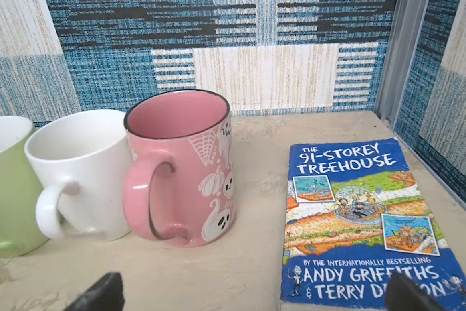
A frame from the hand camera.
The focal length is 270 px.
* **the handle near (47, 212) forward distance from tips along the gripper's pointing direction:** 8.0 cm
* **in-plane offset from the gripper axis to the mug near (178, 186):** left: 5.8 cm / down: 3.9 cm
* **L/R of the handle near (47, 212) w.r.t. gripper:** left
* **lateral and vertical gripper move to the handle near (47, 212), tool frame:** left: 13.7 cm / down: 3.5 cm
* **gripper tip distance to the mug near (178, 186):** 13.1 cm
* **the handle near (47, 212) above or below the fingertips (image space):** above
